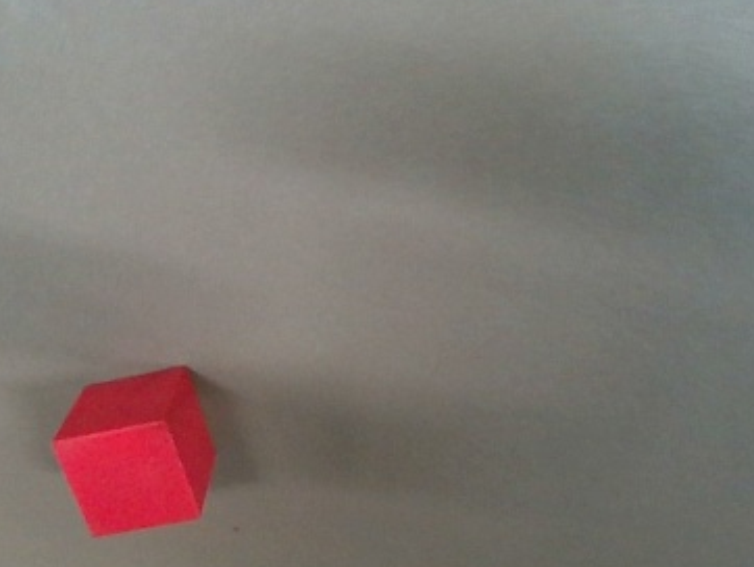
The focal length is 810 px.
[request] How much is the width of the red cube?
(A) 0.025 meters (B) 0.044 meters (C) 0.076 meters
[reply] B
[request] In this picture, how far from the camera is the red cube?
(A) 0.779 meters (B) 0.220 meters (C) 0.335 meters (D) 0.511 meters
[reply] B
